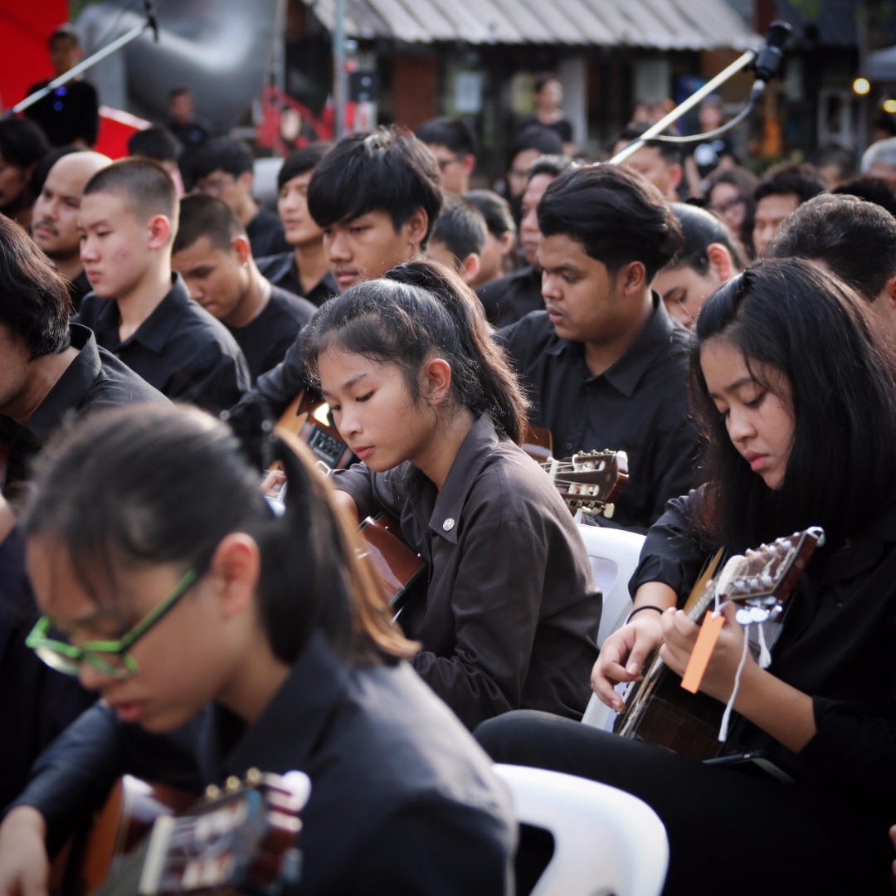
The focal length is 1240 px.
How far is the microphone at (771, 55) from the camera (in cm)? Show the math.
Edge pixels: (789, 23), (753, 100)
Actual span across the view: about 38.7 cm
Apparent span = sqrt((789 - 753)^2 + (100 - 23)^2) = 85 px
Depth = focal length * actual span / apparent span = 1240 * 38.7 / 85 = 564.6 cm
